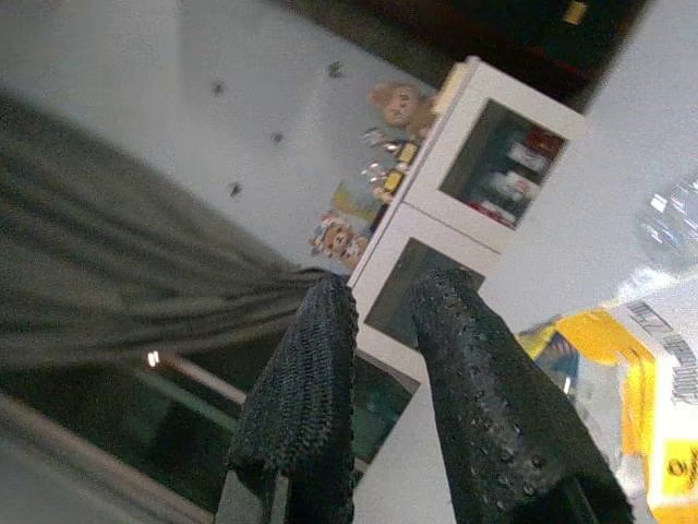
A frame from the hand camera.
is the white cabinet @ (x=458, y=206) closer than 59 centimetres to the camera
nope
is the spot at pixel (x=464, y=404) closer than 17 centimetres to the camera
yep
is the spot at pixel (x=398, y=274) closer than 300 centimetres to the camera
yep
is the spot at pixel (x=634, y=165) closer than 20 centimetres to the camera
nope
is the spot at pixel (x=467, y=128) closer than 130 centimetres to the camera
yep
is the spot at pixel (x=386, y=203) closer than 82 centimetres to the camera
nope
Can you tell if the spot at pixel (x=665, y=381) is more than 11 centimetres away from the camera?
yep
